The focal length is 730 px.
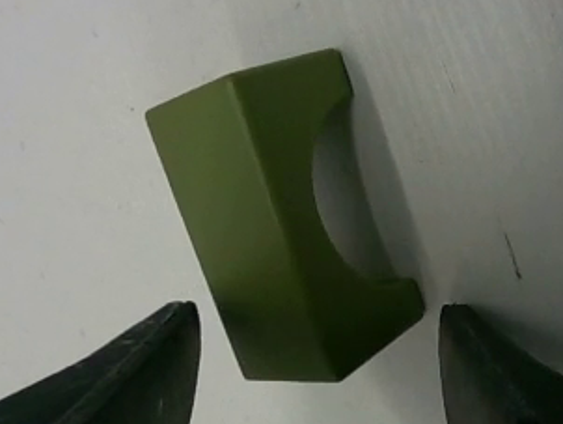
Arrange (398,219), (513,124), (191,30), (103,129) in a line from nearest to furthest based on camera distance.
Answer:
(513,124)
(398,219)
(191,30)
(103,129)

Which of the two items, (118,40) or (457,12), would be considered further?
(118,40)

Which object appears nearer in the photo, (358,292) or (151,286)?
(358,292)

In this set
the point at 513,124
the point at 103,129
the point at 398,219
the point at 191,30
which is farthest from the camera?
the point at 103,129

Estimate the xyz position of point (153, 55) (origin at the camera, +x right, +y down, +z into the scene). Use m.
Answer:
(-0.033, -0.041, 0.197)

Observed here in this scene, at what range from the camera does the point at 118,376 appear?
104 millimetres

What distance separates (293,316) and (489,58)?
2.39 inches

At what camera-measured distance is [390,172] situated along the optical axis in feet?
0.51

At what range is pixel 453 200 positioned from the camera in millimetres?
148

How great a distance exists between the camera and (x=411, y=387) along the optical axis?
172 mm

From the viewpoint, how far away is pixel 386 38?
0.15 meters

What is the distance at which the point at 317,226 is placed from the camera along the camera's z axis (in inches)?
5.50

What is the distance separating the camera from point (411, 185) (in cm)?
15.4

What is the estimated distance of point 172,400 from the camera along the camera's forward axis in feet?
0.42

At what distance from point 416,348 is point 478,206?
0.132 ft

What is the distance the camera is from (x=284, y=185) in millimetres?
136

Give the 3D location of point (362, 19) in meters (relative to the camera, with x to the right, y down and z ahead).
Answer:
(0.017, -0.039, 0.150)

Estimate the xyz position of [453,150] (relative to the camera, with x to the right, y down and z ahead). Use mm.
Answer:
(35, -12, 144)

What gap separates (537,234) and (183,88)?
0.330ft

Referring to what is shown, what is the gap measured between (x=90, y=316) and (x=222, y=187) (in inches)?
5.70

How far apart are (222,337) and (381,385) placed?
57 mm

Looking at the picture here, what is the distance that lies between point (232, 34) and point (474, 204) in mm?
72

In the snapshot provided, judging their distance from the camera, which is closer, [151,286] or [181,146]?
[181,146]
